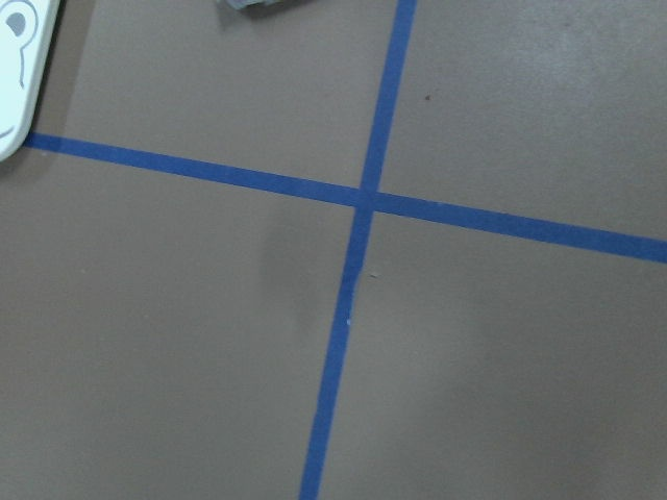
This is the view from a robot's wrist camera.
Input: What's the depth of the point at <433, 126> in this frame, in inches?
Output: I'd estimate 9.6 inches.
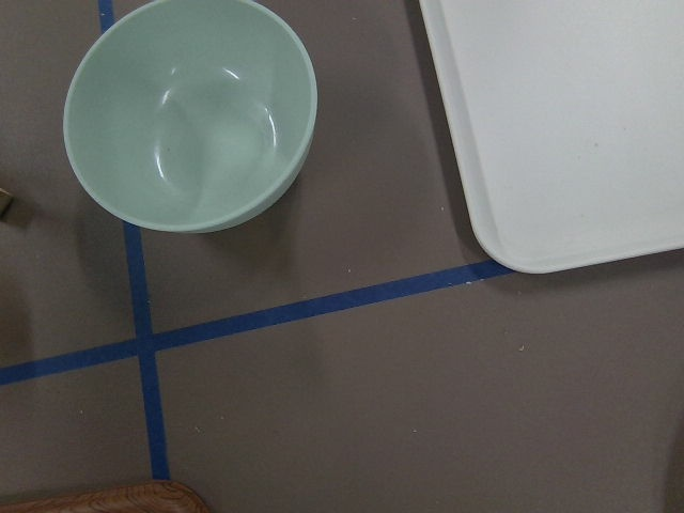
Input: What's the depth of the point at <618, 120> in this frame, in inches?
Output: I'd estimate 11.4 inches.
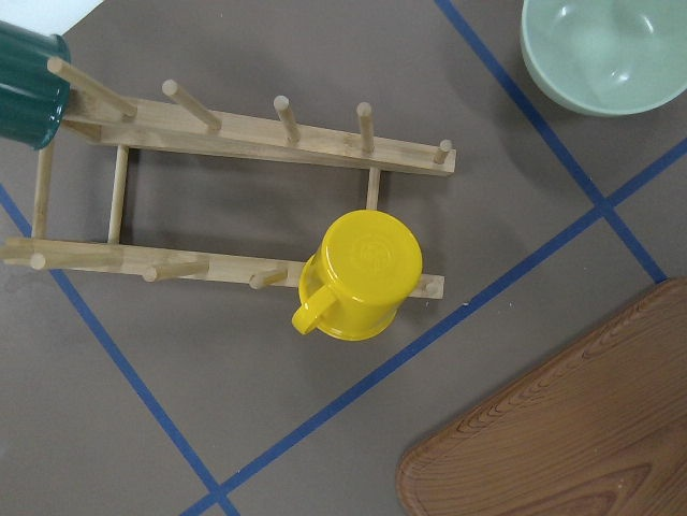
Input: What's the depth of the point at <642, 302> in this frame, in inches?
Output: I'd estimate 15.6 inches.
